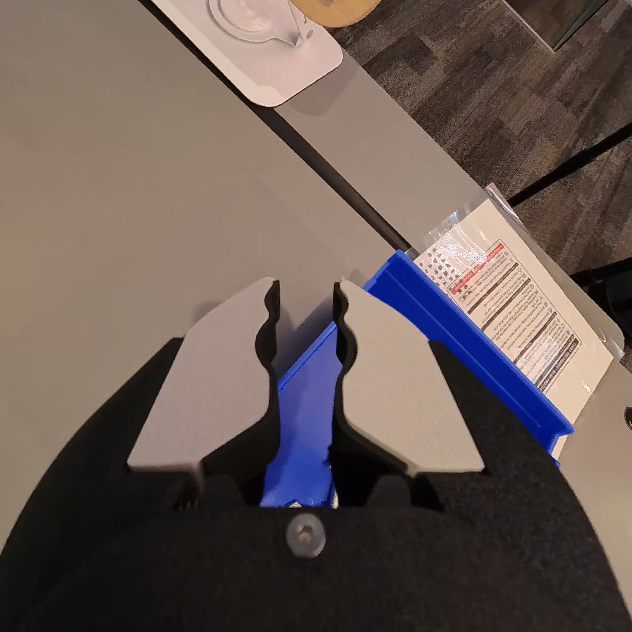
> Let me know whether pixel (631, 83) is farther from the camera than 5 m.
no
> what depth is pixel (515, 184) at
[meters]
1.575 m
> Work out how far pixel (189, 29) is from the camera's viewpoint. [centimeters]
36.1 cm
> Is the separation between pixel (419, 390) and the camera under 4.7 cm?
no
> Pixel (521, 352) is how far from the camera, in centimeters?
41.5 cm
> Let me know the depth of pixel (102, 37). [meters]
0.331 m
